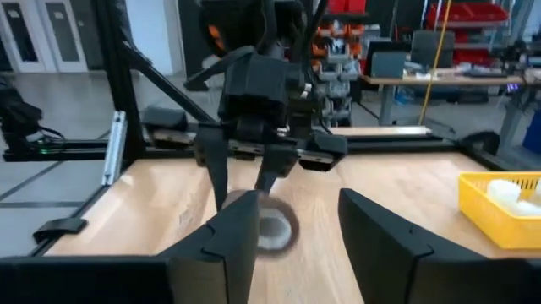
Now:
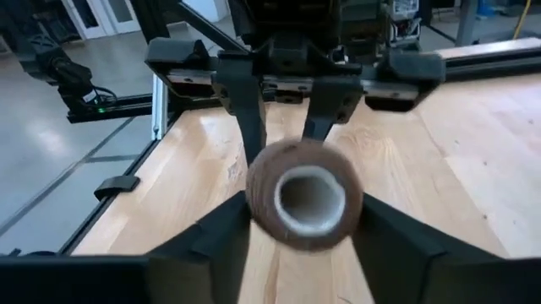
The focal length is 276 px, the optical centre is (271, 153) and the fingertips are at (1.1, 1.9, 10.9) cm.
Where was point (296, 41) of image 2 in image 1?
[256, 121]
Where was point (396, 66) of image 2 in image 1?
[318, 142]
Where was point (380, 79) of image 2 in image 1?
[309, 149]
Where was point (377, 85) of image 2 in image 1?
[307, 152]
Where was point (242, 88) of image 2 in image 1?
[215, 148]
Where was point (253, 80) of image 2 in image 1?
[223, 143]
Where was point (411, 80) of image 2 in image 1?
[328, 151]
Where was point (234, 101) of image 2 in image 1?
[208, 157]
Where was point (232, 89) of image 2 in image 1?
[207, 148]
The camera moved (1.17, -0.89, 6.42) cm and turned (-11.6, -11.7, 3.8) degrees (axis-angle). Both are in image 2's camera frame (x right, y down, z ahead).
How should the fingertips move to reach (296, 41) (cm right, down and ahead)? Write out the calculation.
Same point in image 1: (256, 121)
Lens distortion: small
With the camera's turn undone = (256, 121) rotated by (11.6, 11.7, -3.8) degrees = (309, 61)
Disparity in y = 61 - 41 = 20 px
Pixels from centre = 61 - 153 = -92 px
Depth = (focal length * move down - pixels from centre * move ahead) / disparity = (276 * (-0.89) - (-92) * 6.42) / 20 = (-245.64 - (-590.64)) / 20 = 345 / 20 = 17.2 cm
Right of the camera = (x - centre x) * depth / focal length = (296 - 271) * 17.2 / 276 = 1.6 cm
Down from the camera = (y - centre y) * depth / focal length = (41 - 153) * 17.2 / 276 = -7.0 cm
From the fingertips = (right, down, depth) - fingertips = (1.6, -7.0, 17.2) - (1.1, 1.9, 10.9) = (0.5, -8.9, 6.3) cm
Between the fingers? no
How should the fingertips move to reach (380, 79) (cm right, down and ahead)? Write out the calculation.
Same point in image 1: (309, 149)
Lens distortion: small, but there's too little parallax to triangulate reliably
Depth by eye ≈ 17.2 cm
Right of the camera = (x - centre x) * depth / focal length = (380 - 271) * 17.2 / 276 = 6.8 cm
Down from the camera = (y - centre y) * depth / focal length = (79 - 153) * 17.2 / 276 = -4.6 cm
From the fingertips = (right, down, depth) - fingertips = (6.8, -4.6, 17.2) - (1.1, 1.9, 10.9) = (5.7, -6.5, 6.3) cm
Between the fingers? no
